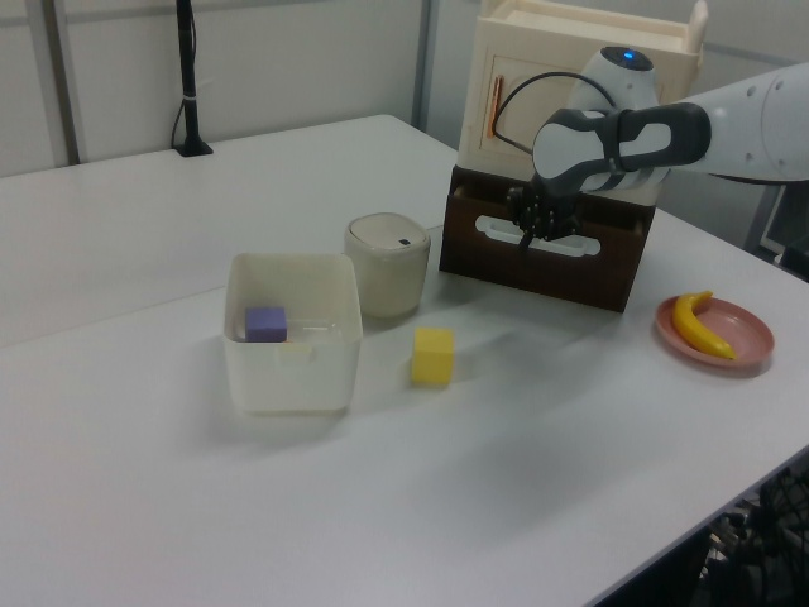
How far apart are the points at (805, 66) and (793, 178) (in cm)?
10.2
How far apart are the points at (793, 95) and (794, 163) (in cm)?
6.1
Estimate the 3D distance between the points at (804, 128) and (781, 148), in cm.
3.1
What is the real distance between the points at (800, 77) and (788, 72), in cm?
2.4
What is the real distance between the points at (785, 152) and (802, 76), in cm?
6.7
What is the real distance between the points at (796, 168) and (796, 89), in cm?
7.2
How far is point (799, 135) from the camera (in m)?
0.683
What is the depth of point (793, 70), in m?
0.709
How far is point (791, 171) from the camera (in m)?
0.716
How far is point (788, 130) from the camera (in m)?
0.691
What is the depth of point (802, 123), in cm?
67.7
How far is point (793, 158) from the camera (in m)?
0.701
